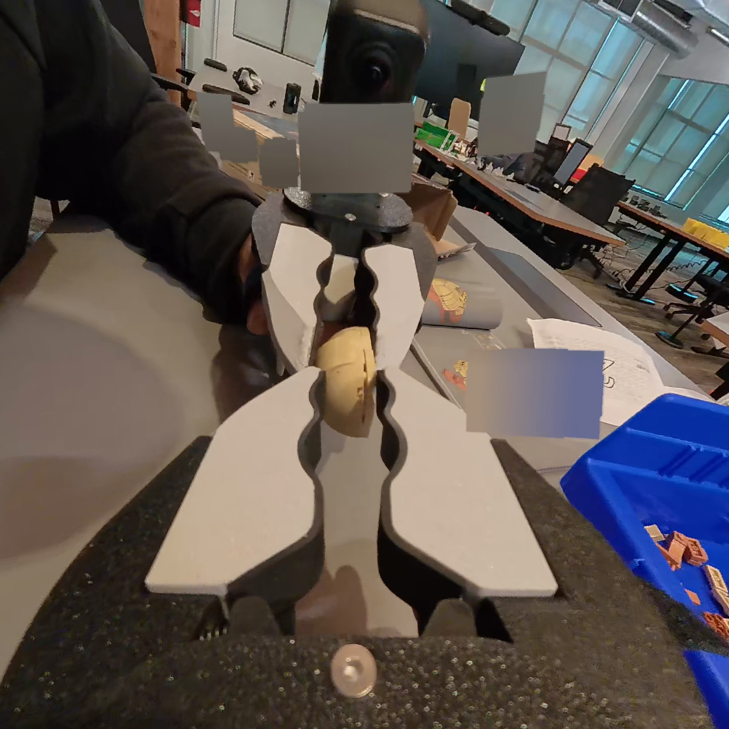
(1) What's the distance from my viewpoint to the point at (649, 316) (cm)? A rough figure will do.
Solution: Roughly 432 centimeters
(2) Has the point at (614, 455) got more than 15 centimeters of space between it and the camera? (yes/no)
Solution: Yes
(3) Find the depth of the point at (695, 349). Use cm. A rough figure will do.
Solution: Roughly 383 centimeters
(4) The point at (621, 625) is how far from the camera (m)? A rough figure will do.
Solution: Roughly 0.06 meters
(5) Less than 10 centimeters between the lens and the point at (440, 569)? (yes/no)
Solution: Yes
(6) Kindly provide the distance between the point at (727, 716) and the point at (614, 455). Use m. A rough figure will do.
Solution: Roughly 0.12 meters
